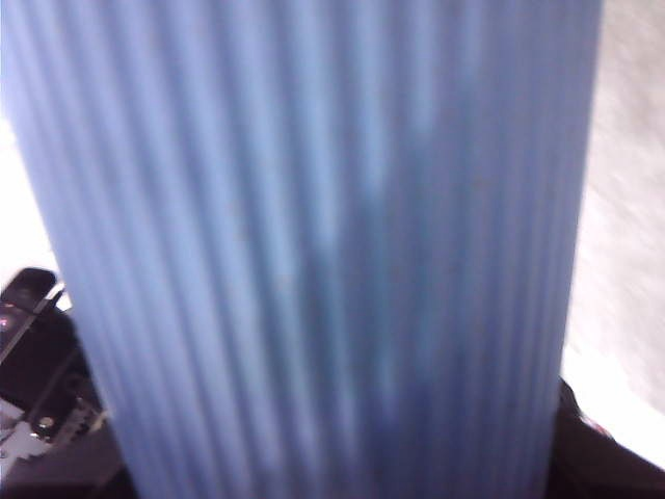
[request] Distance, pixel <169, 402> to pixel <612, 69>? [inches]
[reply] 9.2 inches
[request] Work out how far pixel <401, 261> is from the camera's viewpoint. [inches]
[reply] 2.1 inches
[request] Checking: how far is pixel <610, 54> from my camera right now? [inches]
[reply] 8.3 inches
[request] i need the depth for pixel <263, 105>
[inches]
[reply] 1.8 inches
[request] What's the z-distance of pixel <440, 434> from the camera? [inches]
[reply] 2.5 inches
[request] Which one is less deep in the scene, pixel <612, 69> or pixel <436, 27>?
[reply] pixel <436, 27>
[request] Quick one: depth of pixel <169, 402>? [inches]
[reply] 2.4 inches
